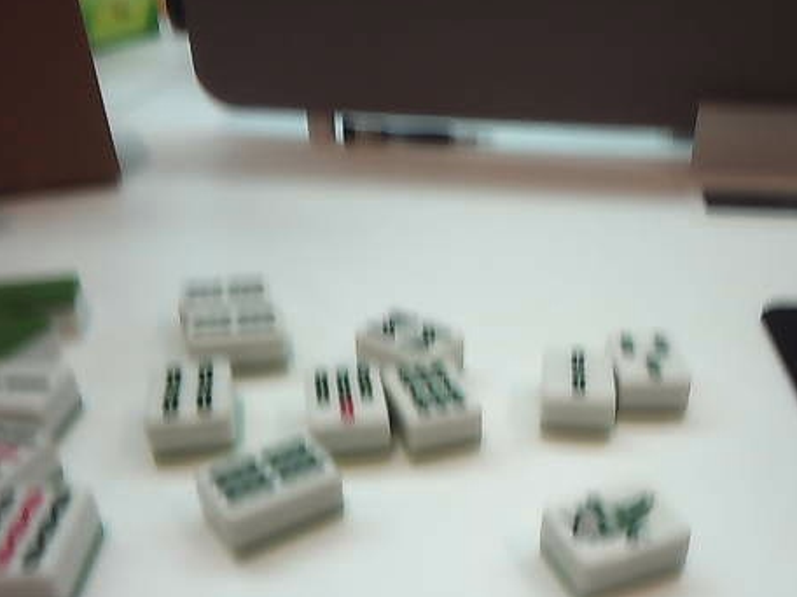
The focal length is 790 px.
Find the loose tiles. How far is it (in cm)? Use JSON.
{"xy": [334, 421], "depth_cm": 31.6}
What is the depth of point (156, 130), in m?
0.706
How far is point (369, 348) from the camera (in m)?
0.375
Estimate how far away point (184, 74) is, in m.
0.893
